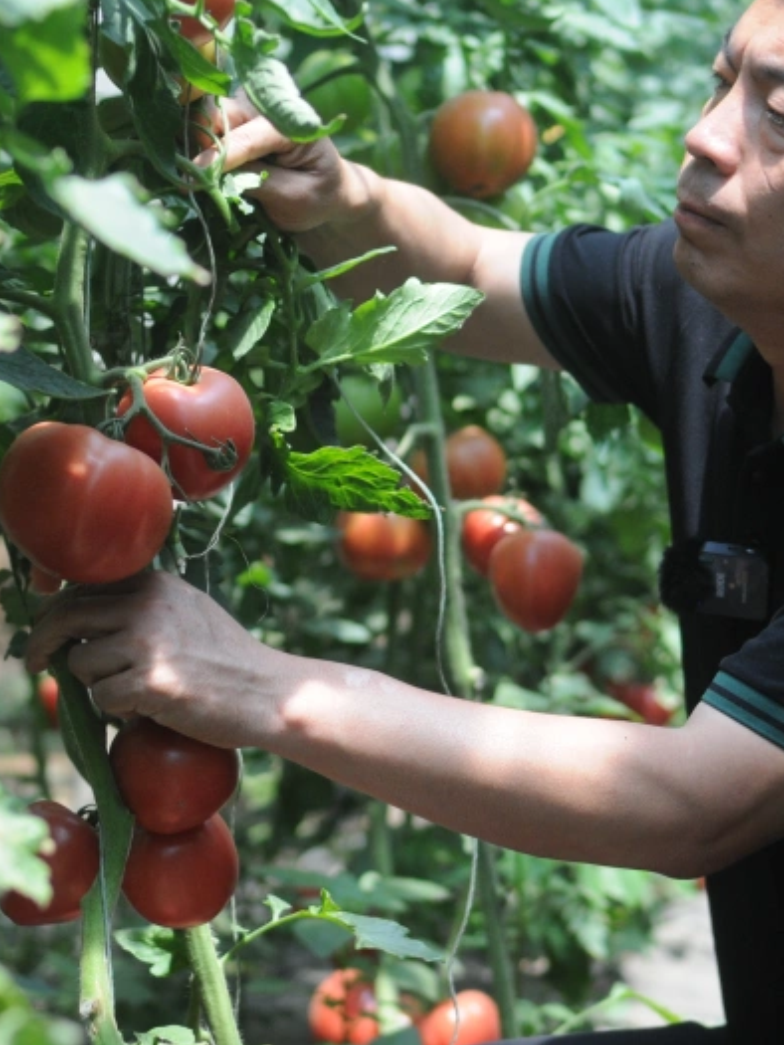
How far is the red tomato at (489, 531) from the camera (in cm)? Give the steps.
Endpoints: (464, 556), (530, 502)
Real size ≈ 9.2 cm
Size in the image = sqrt((530 - 464)^2 + (556 - 502)^2) = 85 px
Focal length ≈ 1810 px
Distance = focal length * real size / size in the image = 1810 * 9.2 / 85 = 195.9 cm
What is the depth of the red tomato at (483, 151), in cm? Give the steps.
Endpoints: (483, 90), (483, 200)
Real size ≈ 11.0 cm
Size in the image = 200 - 90 = 110 px
Distance = focal length * real size / size in the image = 1810 * 11.0 / 110 = 181.0 cm
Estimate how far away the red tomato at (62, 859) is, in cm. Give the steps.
Endpoints: (60, 803), (22, 926)
Real size ≈ 7.8 cm
Size in the image = sqrt((60 - 22)^2 + (926 - 803)^2) = 129 px
Distance = focal length * real size / size in the image = 1810 * 7.8 / 129 = 109.4 cm
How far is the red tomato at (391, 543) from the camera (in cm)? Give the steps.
Endpoints: (339, 546), (433, 546)
Real size ≈ 9.9 cm
Size in the image = 433 - 339 = 94 px
Distance = focal length * real size / size in the image = 1810 * 9.9 / 94 = 190.6 cm
